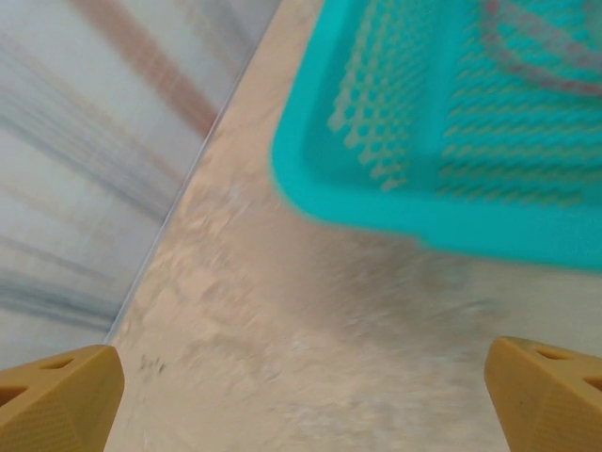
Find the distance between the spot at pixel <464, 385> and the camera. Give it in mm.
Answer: approx. 173 millimeters
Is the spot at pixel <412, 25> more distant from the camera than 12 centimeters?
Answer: yes
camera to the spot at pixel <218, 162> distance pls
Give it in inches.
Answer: approx. 12.2 inches
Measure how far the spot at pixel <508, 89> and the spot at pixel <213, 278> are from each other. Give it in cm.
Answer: approx. 22.8 centimeters
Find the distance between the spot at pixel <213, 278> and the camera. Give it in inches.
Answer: approx. 10.3 inches
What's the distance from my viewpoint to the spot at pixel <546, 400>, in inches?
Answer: approx. 2.8 inches
